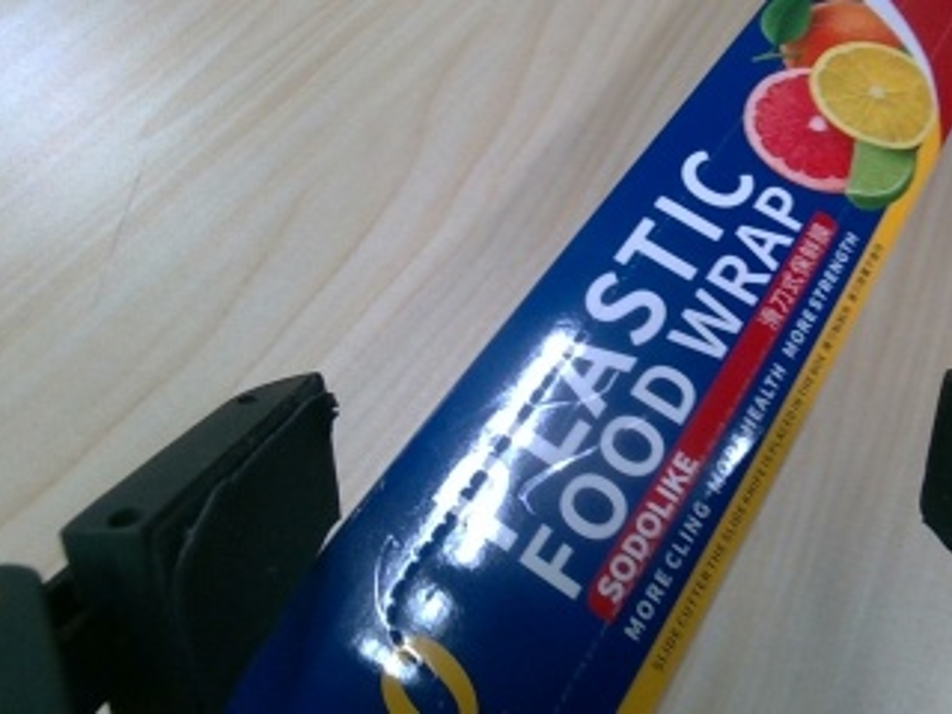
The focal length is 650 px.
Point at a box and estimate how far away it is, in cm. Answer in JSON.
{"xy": [507, 593], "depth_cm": 9.5}
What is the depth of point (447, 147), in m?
0.18
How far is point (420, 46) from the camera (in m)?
0.20
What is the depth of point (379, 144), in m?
0.18
